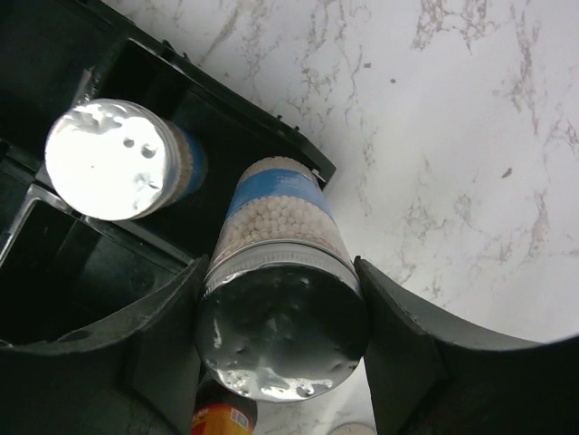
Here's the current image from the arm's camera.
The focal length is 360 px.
1. Depth reading at pixel (17, 18)? Tell me briefly.
Approximately 29.3 centimetres.
2. Pixel (414, 239) — depth? Tell me briefly.
About 34.1 centimetres.
3. Which one's nearer, pixel (187, 65) or pixel (474, 41)? Tell me briefly.
Pixel (187, 65), I think.
4. What's the distance to pixel (393, 271) from the camera position? Tell me briefly.
Roughly 34.4 centimetres.
5. What's the z-distance of pixel (360, 241) from the camera? Tell me briefly.
Around 33.8 centimetres.
